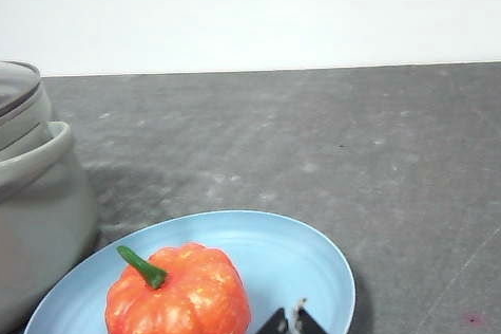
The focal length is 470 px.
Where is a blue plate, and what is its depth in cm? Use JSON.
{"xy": [293, 251], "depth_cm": 34.8}
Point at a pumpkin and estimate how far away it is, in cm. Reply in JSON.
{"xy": [178, 312], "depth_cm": 24.3}
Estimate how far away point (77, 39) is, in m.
0.87
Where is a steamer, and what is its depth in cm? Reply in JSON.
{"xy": [3, 209], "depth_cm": 27.7}
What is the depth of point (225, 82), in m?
0.76
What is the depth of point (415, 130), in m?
0.52
